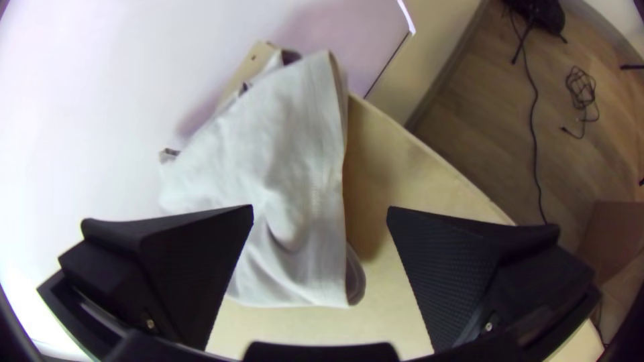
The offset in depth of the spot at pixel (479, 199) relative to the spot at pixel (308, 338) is -4.5 cm.
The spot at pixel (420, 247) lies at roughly 7.7 cm from the camera.
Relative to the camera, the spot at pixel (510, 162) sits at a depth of 68.3 cm.
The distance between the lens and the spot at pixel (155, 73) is 23.2 cm.
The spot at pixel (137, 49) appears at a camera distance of 19.7 cm.
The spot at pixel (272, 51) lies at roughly 23.0 cm from the camera.
